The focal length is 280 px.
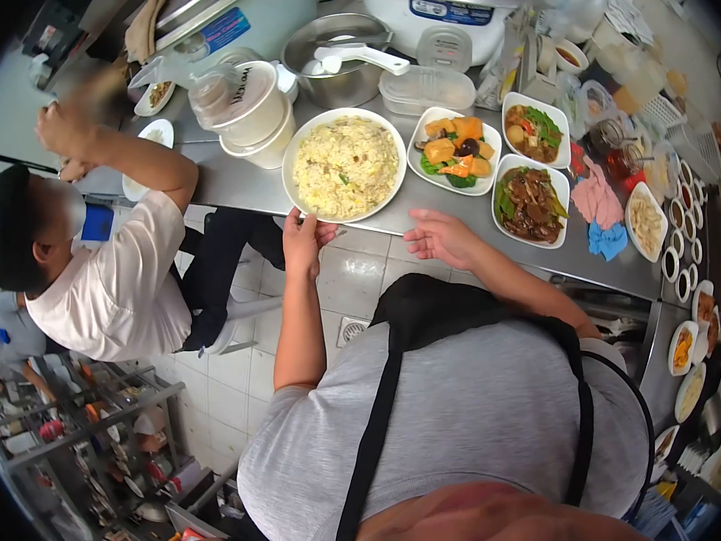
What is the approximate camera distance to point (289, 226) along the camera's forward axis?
413mm

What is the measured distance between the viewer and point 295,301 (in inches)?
15.14

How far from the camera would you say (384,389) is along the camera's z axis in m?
0.20

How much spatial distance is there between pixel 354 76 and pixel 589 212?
1.709 feet

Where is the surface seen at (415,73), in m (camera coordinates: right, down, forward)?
(0.097, -0.354, 0.396)

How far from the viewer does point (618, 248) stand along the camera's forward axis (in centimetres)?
37.7

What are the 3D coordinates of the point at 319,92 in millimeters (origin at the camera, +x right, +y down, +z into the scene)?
(-81, -337, 443)

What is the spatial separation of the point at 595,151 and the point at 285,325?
0.69 meters

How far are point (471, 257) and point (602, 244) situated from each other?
330 mm

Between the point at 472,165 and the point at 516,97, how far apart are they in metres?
0.20

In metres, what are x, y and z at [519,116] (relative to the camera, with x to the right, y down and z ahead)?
(0.300, -0.293, 0.401)

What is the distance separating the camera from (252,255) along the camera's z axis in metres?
1.39

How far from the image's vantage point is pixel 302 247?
38.8 centimetres

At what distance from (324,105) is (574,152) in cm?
52.9

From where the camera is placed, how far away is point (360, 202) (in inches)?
16.64

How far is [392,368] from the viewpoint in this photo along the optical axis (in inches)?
8.58

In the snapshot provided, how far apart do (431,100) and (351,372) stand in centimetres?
43.7

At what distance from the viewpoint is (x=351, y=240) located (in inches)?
50.91

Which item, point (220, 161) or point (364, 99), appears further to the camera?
point (220, 161)
